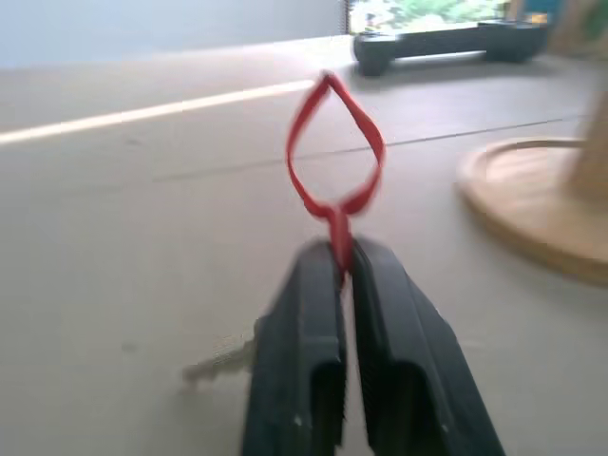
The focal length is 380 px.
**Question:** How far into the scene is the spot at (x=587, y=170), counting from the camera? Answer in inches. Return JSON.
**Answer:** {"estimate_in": 7.7}

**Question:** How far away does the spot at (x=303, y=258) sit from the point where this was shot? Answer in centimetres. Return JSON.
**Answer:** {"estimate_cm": 8.1}

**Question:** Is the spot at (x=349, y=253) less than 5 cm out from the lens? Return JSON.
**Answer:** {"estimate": false}

